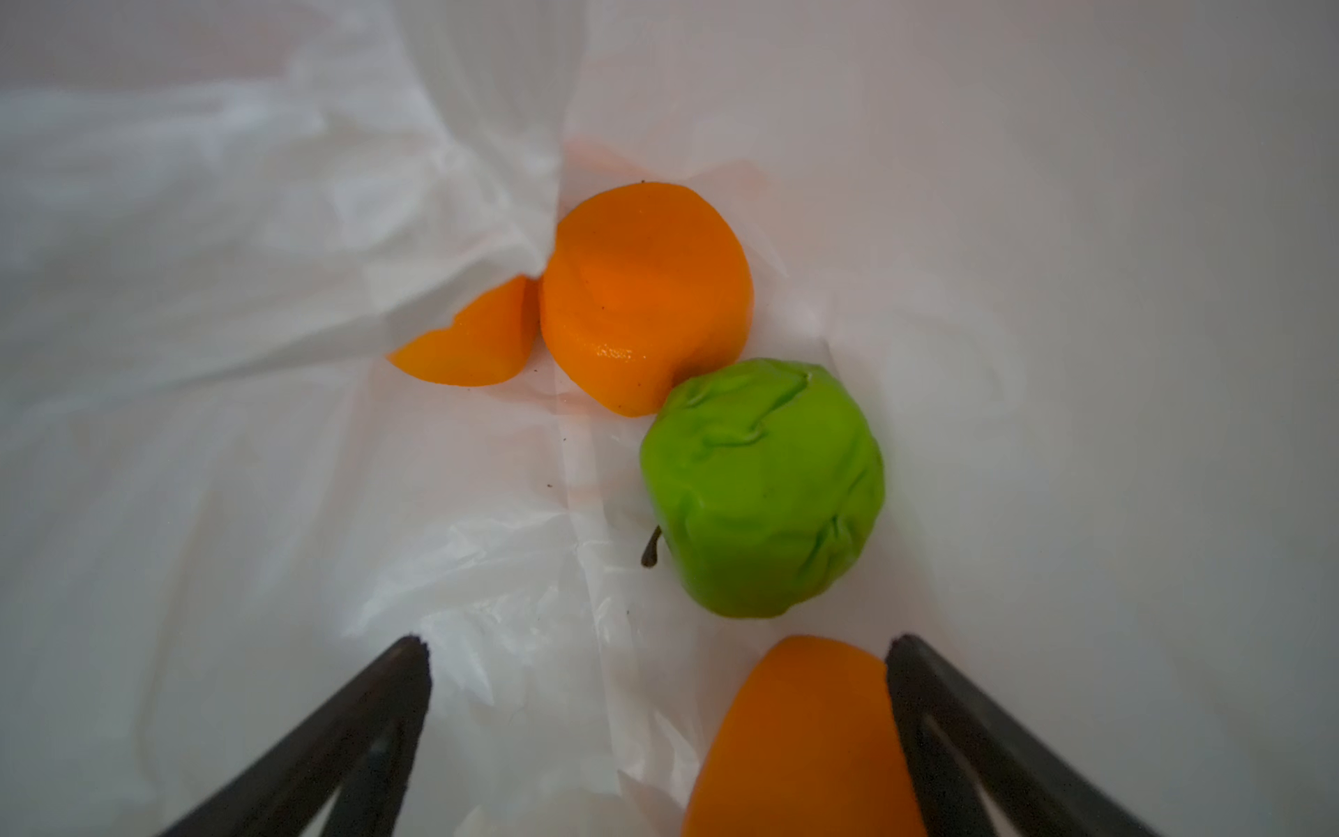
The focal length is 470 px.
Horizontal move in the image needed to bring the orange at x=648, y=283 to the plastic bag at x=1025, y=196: right.
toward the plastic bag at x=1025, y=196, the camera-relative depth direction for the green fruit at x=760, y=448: farther
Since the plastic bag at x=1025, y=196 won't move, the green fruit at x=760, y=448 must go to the right in the image to meet it.
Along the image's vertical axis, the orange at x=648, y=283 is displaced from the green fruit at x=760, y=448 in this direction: up.
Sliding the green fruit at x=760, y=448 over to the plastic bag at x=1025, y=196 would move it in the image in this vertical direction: up.
